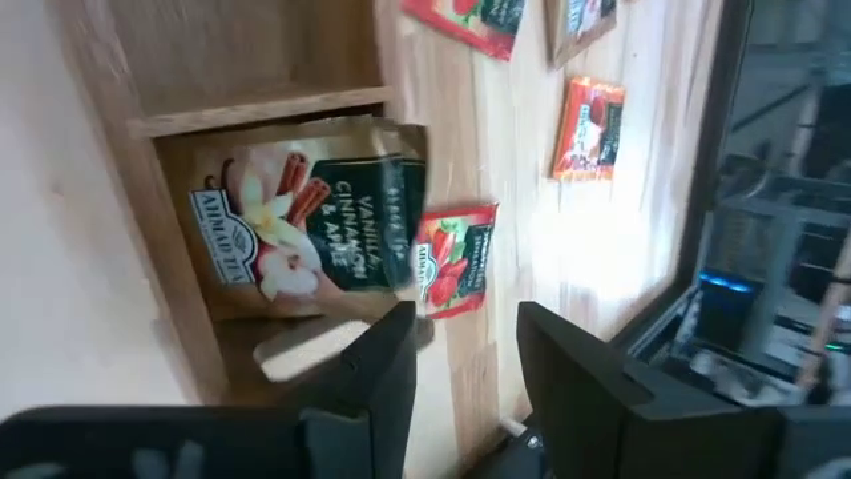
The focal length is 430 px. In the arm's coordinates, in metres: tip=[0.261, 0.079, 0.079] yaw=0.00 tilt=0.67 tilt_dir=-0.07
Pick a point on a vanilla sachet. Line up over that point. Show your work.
Vanilla sachet: at (307, 220)
Going straight down, the gripper lands at: (396, 269)
Error right in the picture ≈ -0.021 m
Error up in the picture ≈ 0.016 m
Picture right, in the arm's axes = (cos(yaw), sin(yaw)) = (cos(0.00), sin(0.00)) = (1.000, 0.000)
Picture up, in the arm's axes = (-sin(yaw), cos(yaw)) = (0.000, 1.000)
Move = error right × picture right + error up × picture up = -0.021 × (1.000, 0.000) + 0.016 × (0.000, 1.000) = (-0.021, 0.016) m
Goal = tip + move = (0.261, 0.079) + (-0.021, 0.016) = (0.240, 0.095) m
Length of the move = √((-0.021)² + 0.016²) = 0.026 m
Lined up before the move (within 0.02 m)? 0.026 ≥ 0.02, so no
